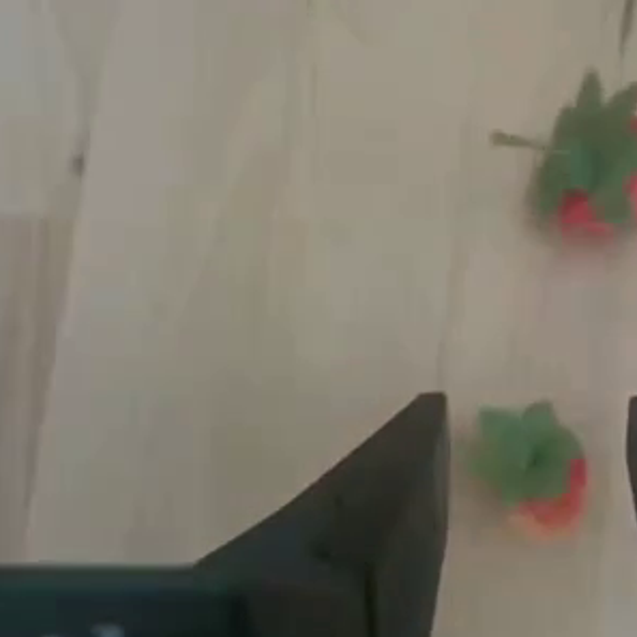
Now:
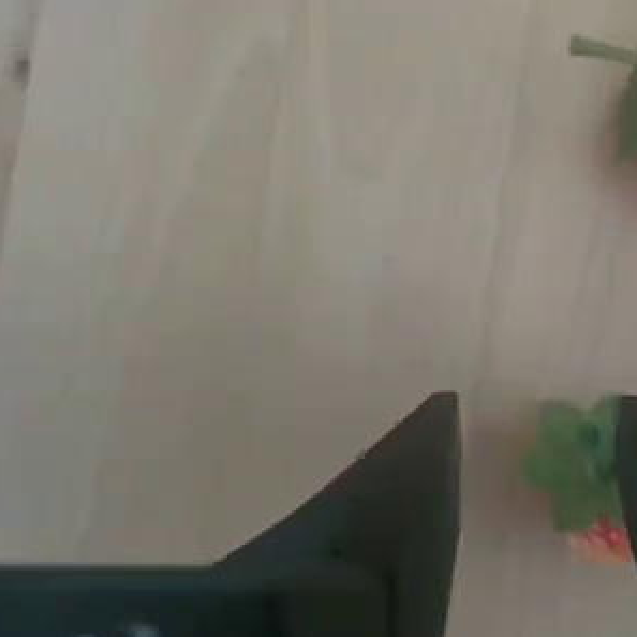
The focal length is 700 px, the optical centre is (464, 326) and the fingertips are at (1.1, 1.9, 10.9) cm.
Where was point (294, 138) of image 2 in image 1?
[289, 215]
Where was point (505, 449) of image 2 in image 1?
[460, 445]
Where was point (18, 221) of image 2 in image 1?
[77, 280]
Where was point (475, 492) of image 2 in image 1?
[456, 484]
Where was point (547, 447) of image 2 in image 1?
[493, 442]
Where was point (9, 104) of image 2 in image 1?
[70, 191]
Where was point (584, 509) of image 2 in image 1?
[516, 491]
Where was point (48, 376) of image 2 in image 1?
[102, 400]
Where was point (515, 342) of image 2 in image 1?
[466, 364]
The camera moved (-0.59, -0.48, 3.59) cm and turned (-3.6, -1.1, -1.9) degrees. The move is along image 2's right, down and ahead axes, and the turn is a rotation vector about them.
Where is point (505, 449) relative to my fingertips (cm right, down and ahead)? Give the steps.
In image 1: (460, 445)
Lens distortion: small
Without the rotation = (460, 445) rotated by (3.6, 1.1, 1.9) degrees = (470, 400)
Parallax in y = 400 - 449 = -49 px
Pixels from centre = 400 - 326 = 74 px
Depth = (focal length * move down - pixels from centre * move ahead) / parallax = (700 * (-0.48) - 74 * 3.59) / (-49) = (-336 - 265.66) / (-49) = -601.66 / (-49) = 12.3 cm
Right of the camera = (x - centre x) * depth / focal length = (505 - 464) * 12.3 / 700 = 0.7 cm
Down from the camera = (y - centre y) * depth / focal length = (449 - 326) * 12.3 / 700 = 2.2 cm
From the fingertips = (right, down, depth) - fingertips = (0.7, 2.2, 12.3) - (1.1, 1.9, 10.9) = (-0.4, 0.3, 1.4) cm
If I closed now, would that point be between the fingertips? maybe
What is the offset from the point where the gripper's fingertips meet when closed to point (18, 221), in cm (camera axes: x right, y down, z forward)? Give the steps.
In image 1: (77, 280)
Lens distortion: small
Without the rotation = (77, 280) rotated by (3.6, 1.1, 1.9) degrees = (94, 224)
Parallax in x = 94 - 18 = 76 px
Pixels from centre = 94 - 464 = -370 px
Depth = (focal length * move right - pixels from centre * move ahead) / parallax = (700 * (-0.59) - (-370) * 3.59) / 76 = (-413 - (-1328.3)) / 76 = 915.3 / 76 = 12.0 cm
Right of the camera = (x - centre x) * depth / focal length = (18 - 464) * 12.0 / 700 = -7.6 cm
Down from the camera = (y - centre y) * depth / focal length = (221 - 326) * 12.0 / 700 = -1.8 cm
From the fingertips = (right, down, depth) - fingertips = (-7.6, -1.8, 12.0) - (1.1, 1.9, 10.9) = (-8.7, -3.7, 1.1) cm
If I closed now, would that point be between the fingertips? no
